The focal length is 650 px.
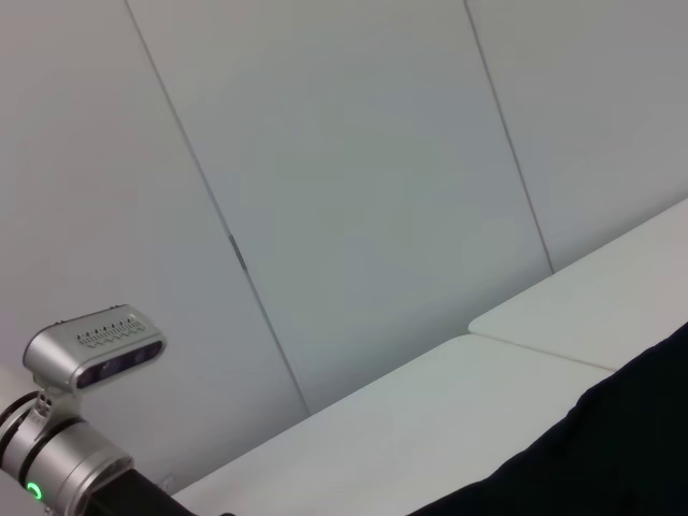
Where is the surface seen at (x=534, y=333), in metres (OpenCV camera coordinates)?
(0.206, 0.082, 0.732)

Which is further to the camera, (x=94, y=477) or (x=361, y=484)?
(x=361, y=484)

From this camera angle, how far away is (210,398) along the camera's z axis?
30.27 inches

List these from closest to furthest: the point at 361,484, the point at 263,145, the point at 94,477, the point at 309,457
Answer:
1. the point at 94,477
2. the point at 361,484
3. the point at 309,457
4. the point at 263,145

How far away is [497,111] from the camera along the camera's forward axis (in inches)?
33.93

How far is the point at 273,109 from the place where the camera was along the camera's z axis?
76.1cm

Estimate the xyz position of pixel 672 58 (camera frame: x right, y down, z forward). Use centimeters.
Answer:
(46.4, -29.2, 94.9)

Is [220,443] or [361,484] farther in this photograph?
[220,443]

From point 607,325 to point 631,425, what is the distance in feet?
0.661

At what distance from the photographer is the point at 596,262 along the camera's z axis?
0.865 meters

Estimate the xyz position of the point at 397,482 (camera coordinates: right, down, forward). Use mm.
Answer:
(40, 188, 558)

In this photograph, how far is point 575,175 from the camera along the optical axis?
91.6 centimetres

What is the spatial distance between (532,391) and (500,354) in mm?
102

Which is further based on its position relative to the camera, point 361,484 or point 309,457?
point 309,457

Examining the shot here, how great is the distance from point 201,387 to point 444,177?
1.313 ft

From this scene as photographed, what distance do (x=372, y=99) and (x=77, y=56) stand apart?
1.088 ft

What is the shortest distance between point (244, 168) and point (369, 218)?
0.168 m

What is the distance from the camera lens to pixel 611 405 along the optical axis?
0.530 meters

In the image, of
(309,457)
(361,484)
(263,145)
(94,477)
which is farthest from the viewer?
(263,145)

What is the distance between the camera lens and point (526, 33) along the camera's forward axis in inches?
33.98

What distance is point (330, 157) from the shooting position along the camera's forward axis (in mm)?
790

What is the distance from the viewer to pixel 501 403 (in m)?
0.614

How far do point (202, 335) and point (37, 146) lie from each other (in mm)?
267
